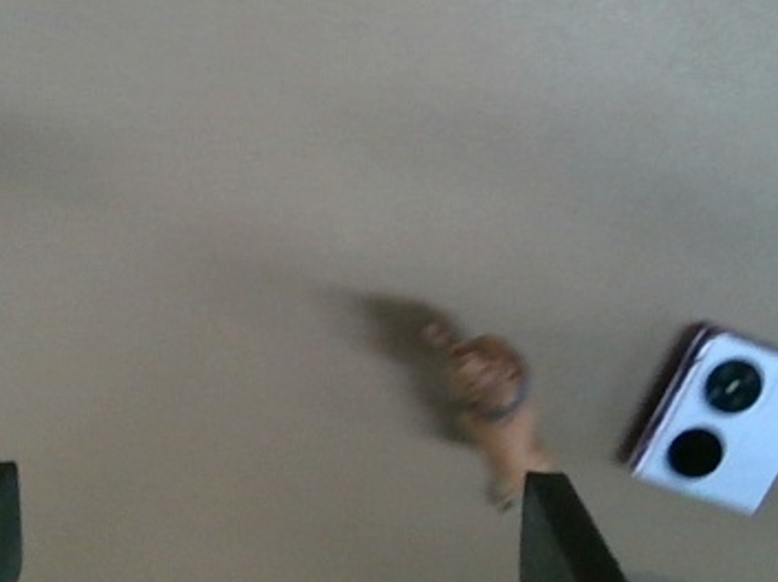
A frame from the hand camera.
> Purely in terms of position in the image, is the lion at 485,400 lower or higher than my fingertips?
In the image, the lion at 485,400 appears higher than the fingertips.
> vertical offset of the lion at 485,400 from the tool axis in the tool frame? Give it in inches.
It's 1.4 inches down in the gripper's frame.
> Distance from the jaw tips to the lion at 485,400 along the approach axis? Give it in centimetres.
Approximately 18.1 centimetres.
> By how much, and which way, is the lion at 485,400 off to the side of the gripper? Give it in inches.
My estimate is 2.9 inches right.
